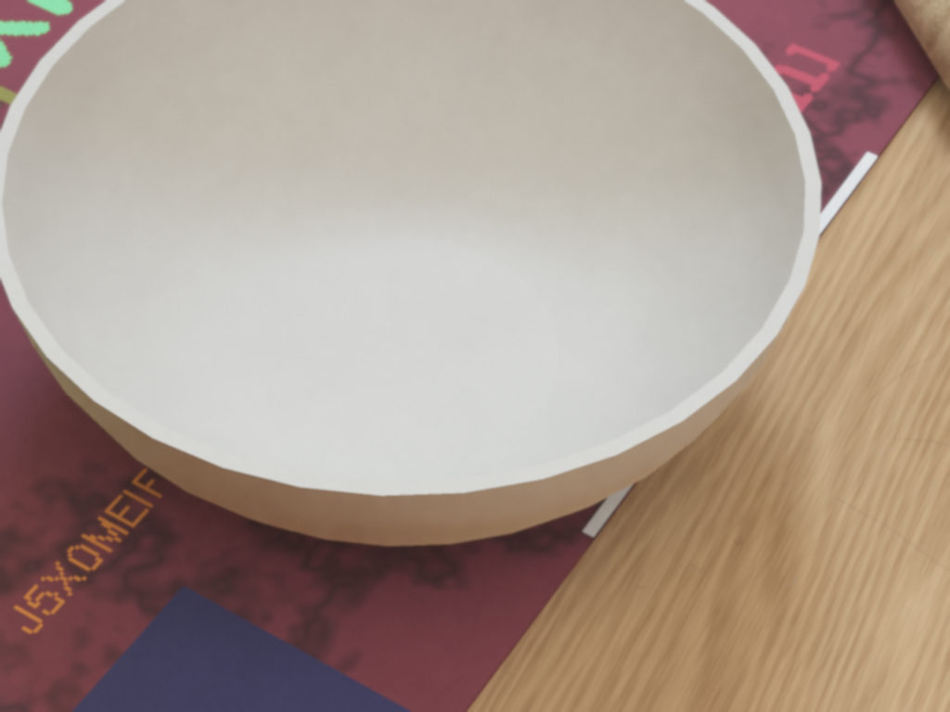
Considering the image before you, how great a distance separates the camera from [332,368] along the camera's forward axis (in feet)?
1.542

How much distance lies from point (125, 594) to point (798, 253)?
0.145 metres

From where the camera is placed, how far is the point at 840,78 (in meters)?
0.539

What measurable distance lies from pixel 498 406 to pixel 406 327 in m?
0.029

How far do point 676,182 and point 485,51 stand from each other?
0.179 ft

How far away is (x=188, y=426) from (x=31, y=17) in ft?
0.491

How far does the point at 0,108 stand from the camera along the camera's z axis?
20.76 inches

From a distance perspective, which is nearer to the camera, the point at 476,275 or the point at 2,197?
the point at 2,197

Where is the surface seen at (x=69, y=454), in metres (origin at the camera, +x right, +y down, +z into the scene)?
(-0.083, 0.020, 0.459)

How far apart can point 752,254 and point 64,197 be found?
141mm

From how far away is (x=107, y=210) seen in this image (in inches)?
18.45

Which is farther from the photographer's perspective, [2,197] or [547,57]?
[547,57]

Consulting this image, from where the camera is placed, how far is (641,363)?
46.4 centimetres

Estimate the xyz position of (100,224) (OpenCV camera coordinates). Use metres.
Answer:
(-0.078, -0.027, 0.466)

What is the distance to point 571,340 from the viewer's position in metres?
0.476

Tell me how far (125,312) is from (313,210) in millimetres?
56

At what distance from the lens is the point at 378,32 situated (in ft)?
1.638

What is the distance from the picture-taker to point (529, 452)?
0.454 meters

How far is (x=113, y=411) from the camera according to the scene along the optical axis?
39.3cm

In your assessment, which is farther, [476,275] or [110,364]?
[476,275]

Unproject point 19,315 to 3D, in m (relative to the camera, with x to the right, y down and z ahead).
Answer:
(-0.083, -0.007, 0.408)
